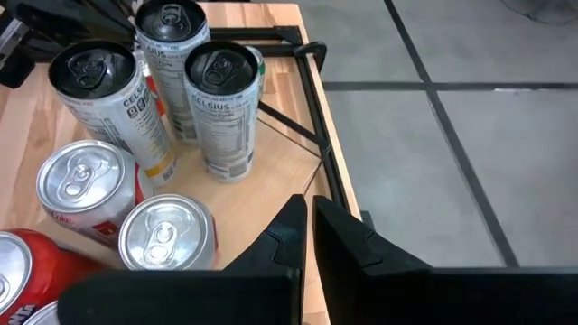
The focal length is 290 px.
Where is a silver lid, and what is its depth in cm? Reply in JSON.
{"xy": [81, 174], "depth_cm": 19.5}
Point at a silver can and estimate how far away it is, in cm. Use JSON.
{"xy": [167, 242], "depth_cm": 18.3}
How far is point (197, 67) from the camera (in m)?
0.212
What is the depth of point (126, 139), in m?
0.228
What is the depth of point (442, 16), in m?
2.188
